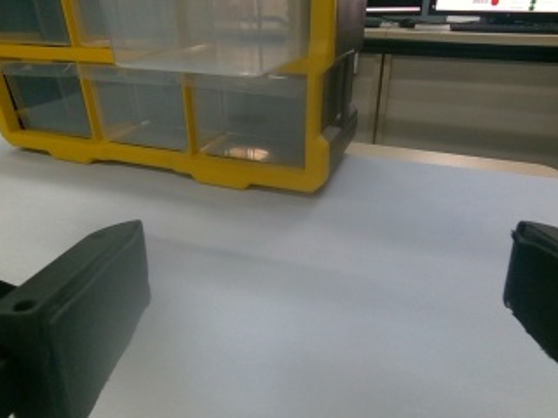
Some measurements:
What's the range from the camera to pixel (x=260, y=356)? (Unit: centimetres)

19.5 centimetres

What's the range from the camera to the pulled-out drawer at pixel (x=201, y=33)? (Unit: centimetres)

23.7 centimetres

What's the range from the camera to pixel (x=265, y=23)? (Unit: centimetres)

22.3 centimetres

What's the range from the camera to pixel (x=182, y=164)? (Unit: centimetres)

37.8 centimetres

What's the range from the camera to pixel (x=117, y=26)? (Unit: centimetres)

26.3 centimetres

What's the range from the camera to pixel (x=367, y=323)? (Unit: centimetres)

21.3 centimetres

